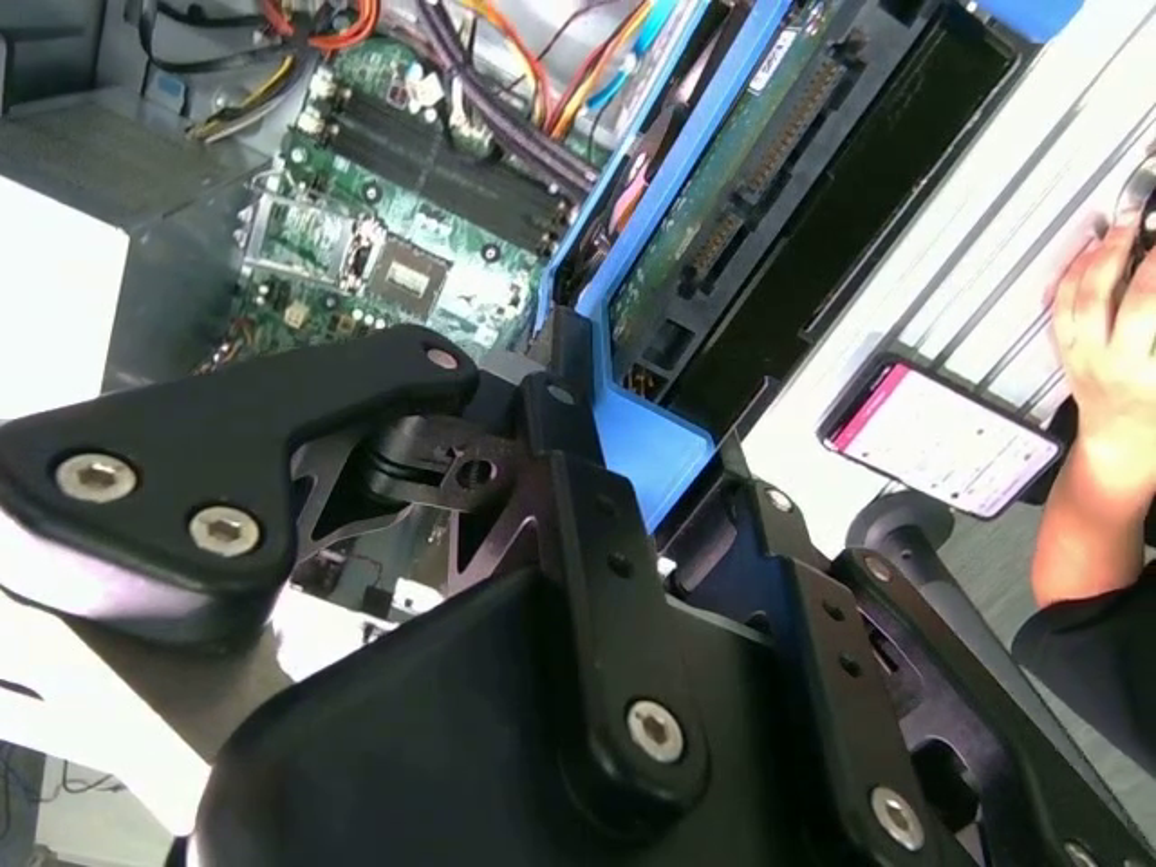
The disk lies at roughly 12 centimeters from the camera.
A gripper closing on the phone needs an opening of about 7 centimeters.
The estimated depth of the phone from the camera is 49 centimeters.
